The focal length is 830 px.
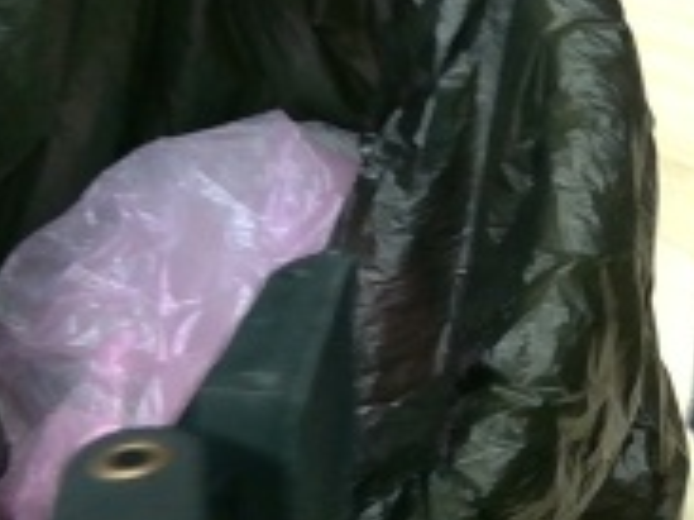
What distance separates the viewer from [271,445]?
67 millimetres

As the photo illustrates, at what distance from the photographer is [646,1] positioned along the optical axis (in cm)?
39.0

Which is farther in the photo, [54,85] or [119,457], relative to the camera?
[54,85]

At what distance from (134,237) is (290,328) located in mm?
150

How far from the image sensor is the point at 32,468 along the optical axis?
0.219m

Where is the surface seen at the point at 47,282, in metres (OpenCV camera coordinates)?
(-0.078, 0.006, 0.230)

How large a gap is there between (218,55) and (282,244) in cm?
5.8

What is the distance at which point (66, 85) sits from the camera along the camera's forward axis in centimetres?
22.3

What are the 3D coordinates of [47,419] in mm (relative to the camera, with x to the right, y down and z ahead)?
(-74, 40, 220)

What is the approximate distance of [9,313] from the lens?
23.4 cm

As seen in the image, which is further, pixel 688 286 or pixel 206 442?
pixel 688 286

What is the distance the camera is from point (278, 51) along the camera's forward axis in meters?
0.217

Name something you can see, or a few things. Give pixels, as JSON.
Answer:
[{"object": "bag", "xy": [491, 51]}]

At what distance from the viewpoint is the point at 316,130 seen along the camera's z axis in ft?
0.725

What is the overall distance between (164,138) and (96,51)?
2.8 centimetres

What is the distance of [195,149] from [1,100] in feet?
0.159

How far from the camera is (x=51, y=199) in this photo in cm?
23.6
